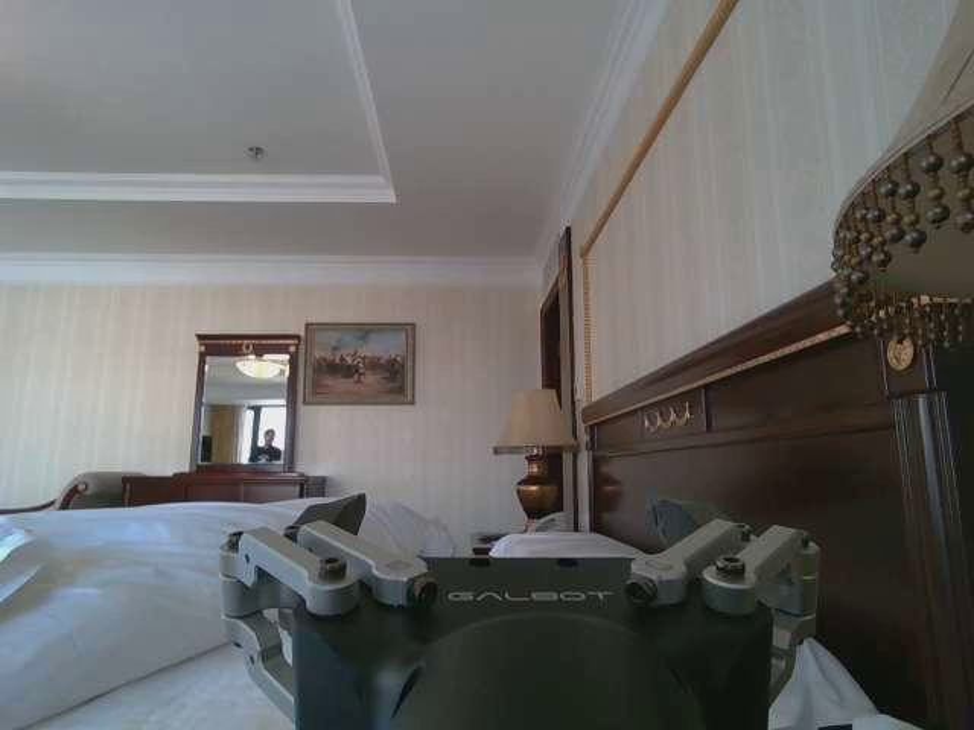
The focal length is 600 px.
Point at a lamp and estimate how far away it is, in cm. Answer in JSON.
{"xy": [536, 432], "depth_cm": 285.6}
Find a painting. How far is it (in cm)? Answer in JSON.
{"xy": [356, 364], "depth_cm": 431.0}
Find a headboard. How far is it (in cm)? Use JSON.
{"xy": [789, 425], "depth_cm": 100.2}
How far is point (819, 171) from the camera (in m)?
0.99
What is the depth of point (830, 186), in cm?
96.3
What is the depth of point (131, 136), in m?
3.02
